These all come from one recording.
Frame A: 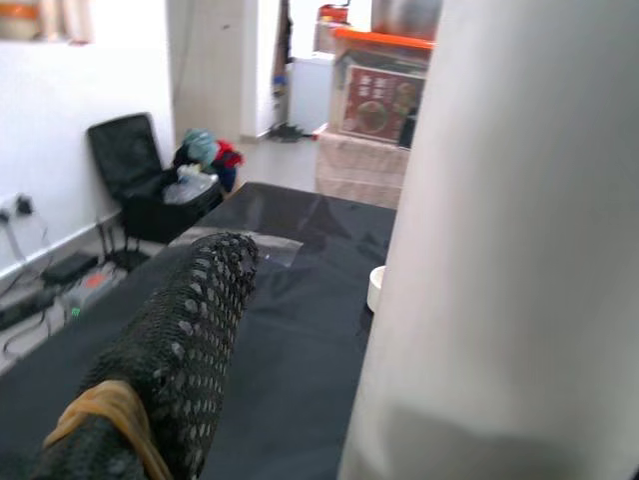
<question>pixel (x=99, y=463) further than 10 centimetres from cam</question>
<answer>no</answer>
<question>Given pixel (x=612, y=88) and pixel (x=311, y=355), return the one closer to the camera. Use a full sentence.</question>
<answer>From the camera's viewpoint, the closer of pixel (x=612, y=88) and pixel (x=311, y=355) is pixel (x=612, y=88).</answer>
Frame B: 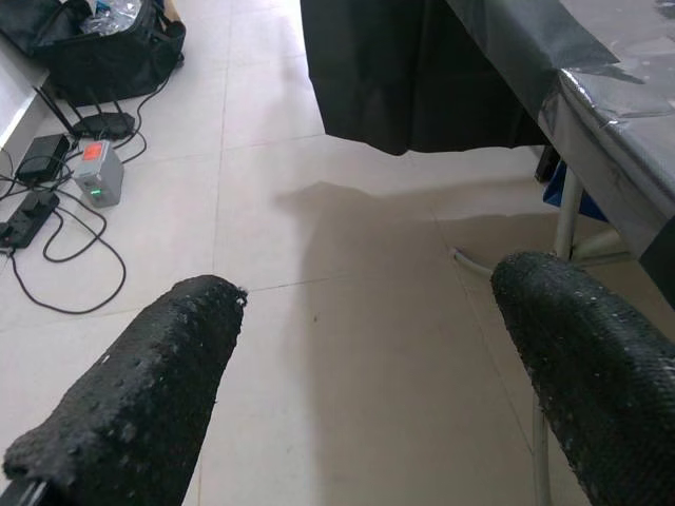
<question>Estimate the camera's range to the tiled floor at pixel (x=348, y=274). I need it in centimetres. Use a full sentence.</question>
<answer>The tiled floor at pixel (x=348, y=274) lies at roughly 98.1 centimetres from the camera.</answer>
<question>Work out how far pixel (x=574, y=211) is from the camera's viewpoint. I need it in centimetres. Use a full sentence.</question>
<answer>Judging by eye, pixel (x=574, y=211) is 56.2 centimetres from the camera.</answer>
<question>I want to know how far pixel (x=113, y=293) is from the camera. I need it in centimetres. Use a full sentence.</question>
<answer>Judging by eye, pixel (x=113, y=293) is 100.2 centimetres from the camera.</answer>
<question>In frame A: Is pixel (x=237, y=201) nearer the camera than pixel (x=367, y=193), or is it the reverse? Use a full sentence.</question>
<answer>Of pixel (x=237, y=201) and pixel (x=367, y=193), the shallower in depth is pixel (x=237, y=201).</answer>
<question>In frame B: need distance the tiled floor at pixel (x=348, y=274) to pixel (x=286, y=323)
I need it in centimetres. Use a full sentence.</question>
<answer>The distance of the tiled floor at pixel (x=348, y=274) from pixel (x=286, y=323) is about 17.8 centimetres.</answer>
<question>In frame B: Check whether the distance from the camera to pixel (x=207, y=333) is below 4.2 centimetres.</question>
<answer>no</answer>
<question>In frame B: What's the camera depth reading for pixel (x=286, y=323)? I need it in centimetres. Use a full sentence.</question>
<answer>The camera sees pixel (x=286, y=323) at a depth of 91.8 centimetres.</answer>
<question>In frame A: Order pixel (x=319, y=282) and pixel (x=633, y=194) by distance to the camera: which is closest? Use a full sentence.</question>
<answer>Measured from the camera, the closer of pixel (x=319, y=282) and pixel (x=633, y=194) is pixel (x=633, y=194).</answer>
